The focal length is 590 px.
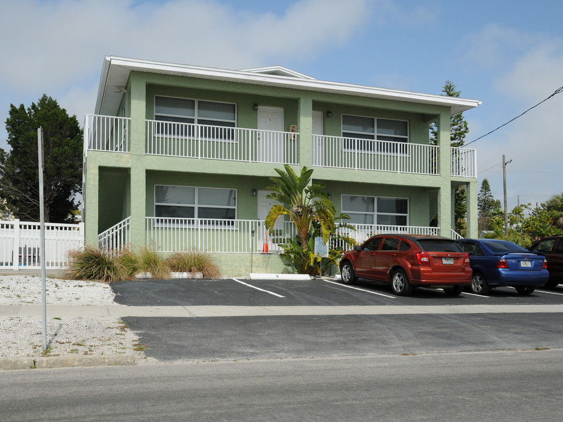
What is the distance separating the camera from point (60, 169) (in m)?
35.4

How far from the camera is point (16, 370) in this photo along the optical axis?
24.0ft

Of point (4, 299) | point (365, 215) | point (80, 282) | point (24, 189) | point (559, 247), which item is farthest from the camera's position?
point (24, 189)

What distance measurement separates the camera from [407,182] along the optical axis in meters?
21.3

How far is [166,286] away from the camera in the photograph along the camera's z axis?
15051 mm

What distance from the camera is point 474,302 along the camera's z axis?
1475 cm

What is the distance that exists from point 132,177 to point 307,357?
36.8ft

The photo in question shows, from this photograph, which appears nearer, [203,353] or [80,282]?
[203,353]

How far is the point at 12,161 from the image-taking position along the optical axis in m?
36.1

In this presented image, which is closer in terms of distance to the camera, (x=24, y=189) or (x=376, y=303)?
(x=376, y=303)

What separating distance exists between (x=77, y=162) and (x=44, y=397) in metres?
32.1

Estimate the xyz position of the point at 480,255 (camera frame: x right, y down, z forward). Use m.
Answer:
(5.58, 1.26, 16.54)

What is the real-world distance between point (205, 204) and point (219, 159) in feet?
6.79

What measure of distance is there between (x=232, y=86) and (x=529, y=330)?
1226cm

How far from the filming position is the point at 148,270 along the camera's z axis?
1667 cm

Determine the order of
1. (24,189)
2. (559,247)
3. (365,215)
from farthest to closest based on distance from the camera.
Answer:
(24,189) → (365,215) → (559,247)

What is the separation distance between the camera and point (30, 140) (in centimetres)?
3550

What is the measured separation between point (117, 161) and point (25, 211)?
21.9m

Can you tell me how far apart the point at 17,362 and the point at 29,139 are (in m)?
31.1

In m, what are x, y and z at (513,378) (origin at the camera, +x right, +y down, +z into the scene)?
(2.73, 1.98, 6.95)

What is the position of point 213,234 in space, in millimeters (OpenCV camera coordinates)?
(-2264, 768, 19603)

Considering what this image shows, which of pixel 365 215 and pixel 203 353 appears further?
pixel 365 215

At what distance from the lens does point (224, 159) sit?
1935 centimetres
